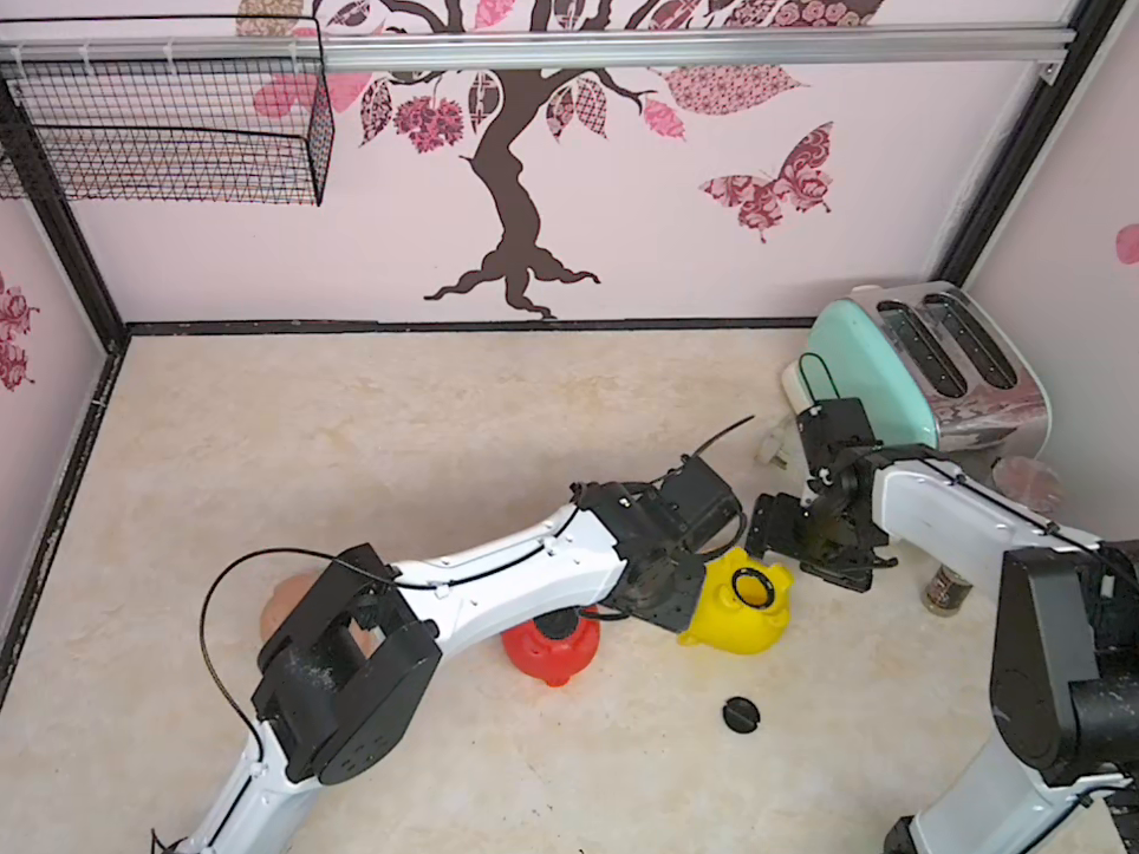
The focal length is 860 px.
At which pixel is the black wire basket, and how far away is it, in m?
(60, 112), 0.967 m
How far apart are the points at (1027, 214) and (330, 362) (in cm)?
93.5
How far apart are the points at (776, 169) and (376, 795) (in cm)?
88.3
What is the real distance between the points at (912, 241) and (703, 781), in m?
0.809
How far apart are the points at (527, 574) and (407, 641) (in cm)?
11.0
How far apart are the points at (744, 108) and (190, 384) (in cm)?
80.5
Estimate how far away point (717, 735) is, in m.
0.869
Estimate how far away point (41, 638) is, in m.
0.934
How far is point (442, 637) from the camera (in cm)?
52.4
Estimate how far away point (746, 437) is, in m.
1.107
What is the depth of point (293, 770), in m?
0.529
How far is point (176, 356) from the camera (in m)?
1.217
